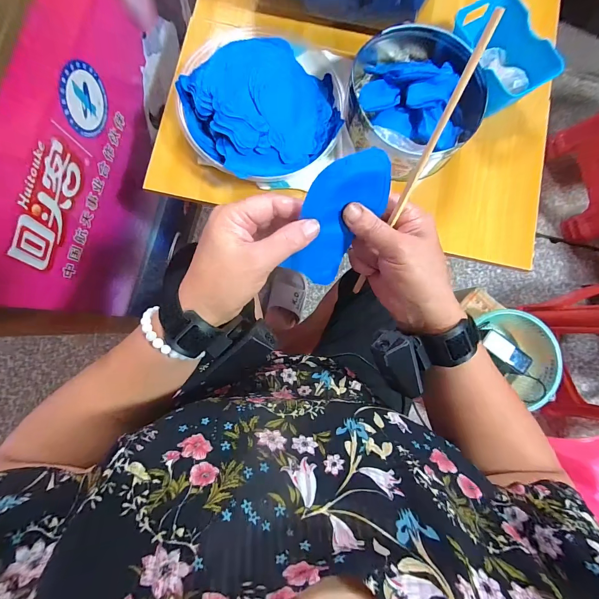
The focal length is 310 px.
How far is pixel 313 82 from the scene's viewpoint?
0.453 meters

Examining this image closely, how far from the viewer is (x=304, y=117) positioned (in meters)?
0.448

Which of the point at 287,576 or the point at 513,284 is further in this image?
the point at 513,284

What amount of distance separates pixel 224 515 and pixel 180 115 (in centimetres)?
46.8

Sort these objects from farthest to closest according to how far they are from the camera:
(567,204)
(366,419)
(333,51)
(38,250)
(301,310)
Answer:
(567,204) → (301,310) → (333,51) → (38,250) → (366,419)

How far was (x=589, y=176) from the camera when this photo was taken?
0.886 meters

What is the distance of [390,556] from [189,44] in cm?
65.5

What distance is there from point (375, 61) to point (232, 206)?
40.8cm

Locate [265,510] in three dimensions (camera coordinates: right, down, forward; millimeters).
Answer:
(-20, 125, 182)

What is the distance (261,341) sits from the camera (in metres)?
0.266

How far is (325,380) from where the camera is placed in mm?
347

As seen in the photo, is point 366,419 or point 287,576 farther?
point 366,419

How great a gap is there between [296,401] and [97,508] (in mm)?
143

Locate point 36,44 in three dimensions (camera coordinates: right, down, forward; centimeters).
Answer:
(-36.5, -35.3, 42.5)

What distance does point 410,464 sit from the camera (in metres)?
0.214

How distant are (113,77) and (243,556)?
705 millimetres

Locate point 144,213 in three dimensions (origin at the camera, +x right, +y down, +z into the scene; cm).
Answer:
(-30.7, -17.1, 60.8)

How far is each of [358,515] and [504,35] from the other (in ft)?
2.152

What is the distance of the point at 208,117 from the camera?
1.386ft

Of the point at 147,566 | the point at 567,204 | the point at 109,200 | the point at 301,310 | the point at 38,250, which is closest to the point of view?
the point at 147,566

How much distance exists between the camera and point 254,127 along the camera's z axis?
1.387 ft

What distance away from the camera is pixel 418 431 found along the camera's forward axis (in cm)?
24.6
